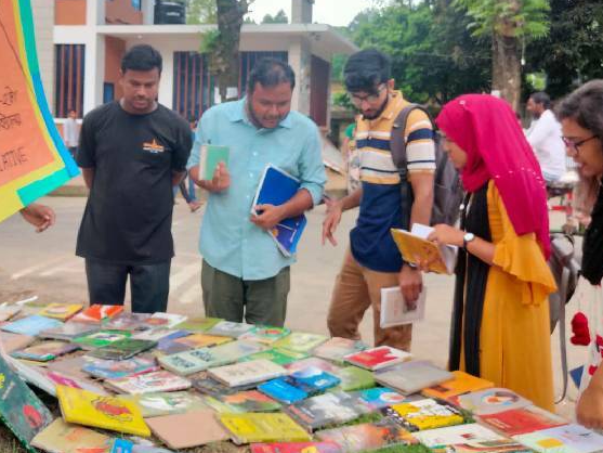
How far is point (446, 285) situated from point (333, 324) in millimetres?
3065

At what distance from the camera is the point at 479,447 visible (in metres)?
2.07

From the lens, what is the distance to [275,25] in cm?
1636

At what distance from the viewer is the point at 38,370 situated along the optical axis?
2321mm

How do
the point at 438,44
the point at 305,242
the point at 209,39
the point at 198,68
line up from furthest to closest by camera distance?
the point at 438,44
the point at 198,68
the point at 209,39
the point at 305,242

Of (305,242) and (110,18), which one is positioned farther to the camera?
(110,18)

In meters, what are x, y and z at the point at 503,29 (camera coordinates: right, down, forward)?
(3.85, -3.75, 14.30)

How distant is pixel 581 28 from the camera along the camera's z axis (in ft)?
60.6

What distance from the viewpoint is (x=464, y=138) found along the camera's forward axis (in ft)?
8.93

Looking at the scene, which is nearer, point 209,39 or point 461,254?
point 461,254

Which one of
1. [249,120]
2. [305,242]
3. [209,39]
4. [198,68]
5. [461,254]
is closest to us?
[461,254]

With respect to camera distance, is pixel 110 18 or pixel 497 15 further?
pixel 110 18

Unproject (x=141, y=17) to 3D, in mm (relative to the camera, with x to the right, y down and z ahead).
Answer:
(-4469, -5816, 20238)

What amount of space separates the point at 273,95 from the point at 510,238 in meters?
1.27

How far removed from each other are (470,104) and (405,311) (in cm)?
99

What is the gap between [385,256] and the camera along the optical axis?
3.36 m

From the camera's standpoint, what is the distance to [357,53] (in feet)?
10.8

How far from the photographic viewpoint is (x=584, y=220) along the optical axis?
10.3 feet

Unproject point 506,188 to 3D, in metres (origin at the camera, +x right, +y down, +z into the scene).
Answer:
(0.70, -0.13, 2.56)

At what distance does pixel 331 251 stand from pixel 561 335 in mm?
5013

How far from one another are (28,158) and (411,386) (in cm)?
143

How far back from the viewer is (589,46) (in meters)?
18.2

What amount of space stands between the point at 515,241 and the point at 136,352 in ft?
4.56
